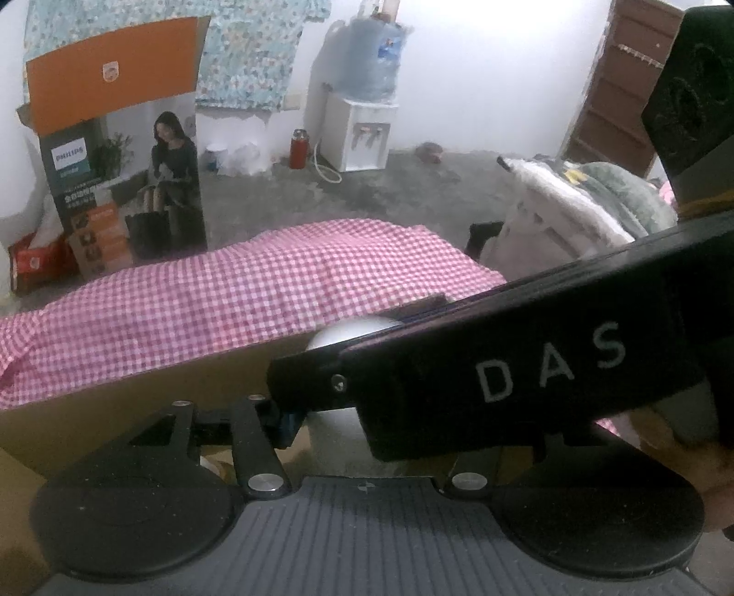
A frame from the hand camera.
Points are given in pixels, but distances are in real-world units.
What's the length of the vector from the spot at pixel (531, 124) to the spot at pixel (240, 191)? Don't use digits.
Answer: seven feet
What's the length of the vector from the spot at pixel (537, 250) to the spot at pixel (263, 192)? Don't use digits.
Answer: three feet
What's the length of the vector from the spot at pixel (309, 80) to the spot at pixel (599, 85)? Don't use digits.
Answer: seven feet
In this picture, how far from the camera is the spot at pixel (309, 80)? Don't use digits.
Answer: four feet
